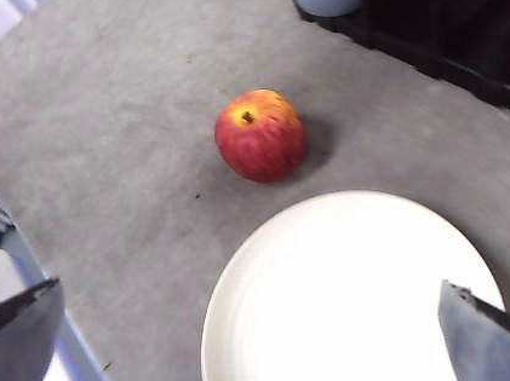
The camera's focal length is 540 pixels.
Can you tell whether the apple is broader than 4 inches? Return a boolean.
false
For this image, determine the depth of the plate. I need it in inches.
roughly 14.8 inches
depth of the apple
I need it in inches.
roughly 16.7 inches
